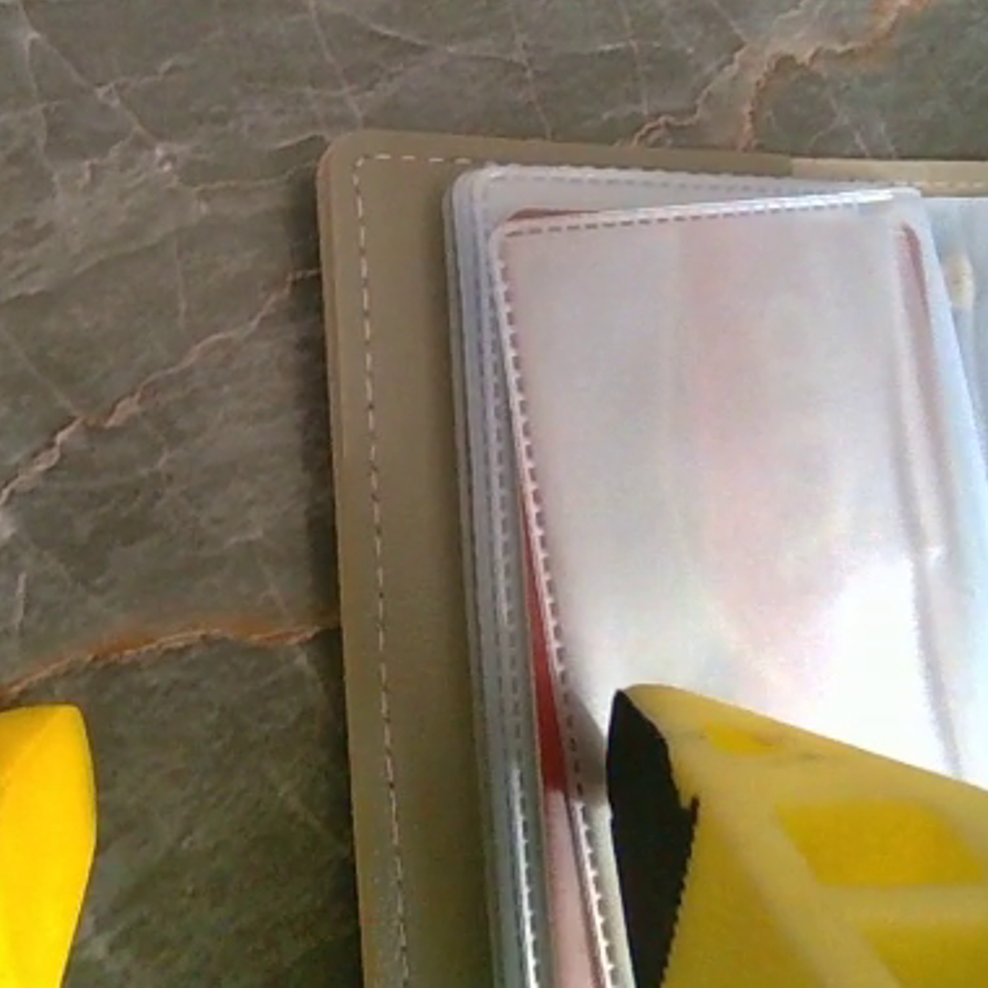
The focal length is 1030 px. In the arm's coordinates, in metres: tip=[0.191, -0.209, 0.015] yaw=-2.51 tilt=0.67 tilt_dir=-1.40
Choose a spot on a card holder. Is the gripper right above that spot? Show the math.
Card holder: at (391, 523)
Where the gripper would land: (336, 729)
Error right in the image ≈ 0.006 m
Error up in the image ≈ 0.020 m
Image right, in the arm's axes = (cos(yaw), sin(yaw)) = (cos(-2.51), sin(-2.51)) = (-0.807, -0.590)
Image up, in the arm's axes = (-sin(yaw), cos(yaw)) = (0.590, -0.807)
Move = error right × image right + error up × image up = 0.006 × (-0.807, -0.590) + 0.020 × (0.590, -0.807) = (0.007, -0.020) m
New position = tip + move = (0.191, -0.209) + (0.007, -0.020) = (0.198, -0.229) m
Length of the move = √(0.007² + (-0.020)²) = 0.021 m
Lined up (within 0.02 m)? 0.021 ≥ 0.02, so no
